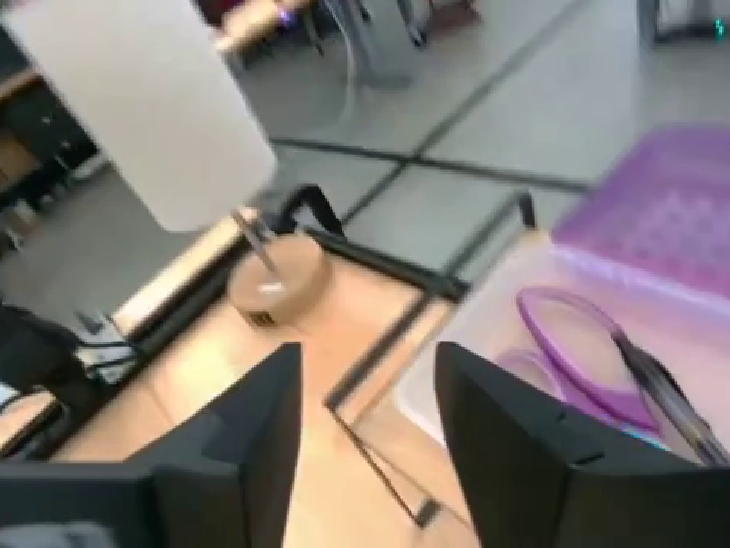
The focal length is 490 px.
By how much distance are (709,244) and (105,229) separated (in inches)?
139.75

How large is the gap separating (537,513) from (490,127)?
8.242ft

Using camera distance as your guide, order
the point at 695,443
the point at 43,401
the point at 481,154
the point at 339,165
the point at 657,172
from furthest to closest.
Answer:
the point at 339,165 → the point at 481,154 → the point at 43,401 → the point at 657,172 → the point at 695,443

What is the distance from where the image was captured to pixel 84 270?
2.898m

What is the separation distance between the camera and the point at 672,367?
0.243 metres

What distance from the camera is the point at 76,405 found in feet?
1.980

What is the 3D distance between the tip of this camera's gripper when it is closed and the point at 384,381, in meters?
0.199

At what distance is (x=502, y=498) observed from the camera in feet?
0.252

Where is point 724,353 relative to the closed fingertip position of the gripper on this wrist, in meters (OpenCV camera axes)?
(0.154, 0.015, 0.116)

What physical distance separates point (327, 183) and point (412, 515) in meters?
2.317

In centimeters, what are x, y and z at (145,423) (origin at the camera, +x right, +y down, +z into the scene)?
(-26.8, 18.3, 57.4)

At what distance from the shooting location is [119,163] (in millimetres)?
474

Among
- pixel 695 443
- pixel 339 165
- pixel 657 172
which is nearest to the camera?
pixel 695 443

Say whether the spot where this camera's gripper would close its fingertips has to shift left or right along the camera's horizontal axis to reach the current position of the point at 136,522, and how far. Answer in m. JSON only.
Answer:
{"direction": "left", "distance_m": 0.017}

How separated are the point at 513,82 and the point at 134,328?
2464mm

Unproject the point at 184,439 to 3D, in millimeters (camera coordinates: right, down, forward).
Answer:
(-23, 21, 61)

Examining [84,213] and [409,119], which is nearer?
[409,119]

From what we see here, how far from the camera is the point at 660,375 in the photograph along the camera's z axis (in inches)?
9.61

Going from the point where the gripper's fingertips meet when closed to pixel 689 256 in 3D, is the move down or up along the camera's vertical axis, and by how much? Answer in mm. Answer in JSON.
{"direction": "up", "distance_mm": 29}

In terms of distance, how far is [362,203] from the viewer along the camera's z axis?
234.7 centimetres

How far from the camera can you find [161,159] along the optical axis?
0.465 meters

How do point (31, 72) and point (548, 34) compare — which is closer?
point (548, 34)

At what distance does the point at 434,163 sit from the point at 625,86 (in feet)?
2.853

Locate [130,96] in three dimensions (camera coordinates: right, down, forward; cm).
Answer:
(-21.0, -15.9, 42.2)

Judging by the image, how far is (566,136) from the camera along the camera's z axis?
2.135 metres

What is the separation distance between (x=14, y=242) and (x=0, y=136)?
32.19 inches
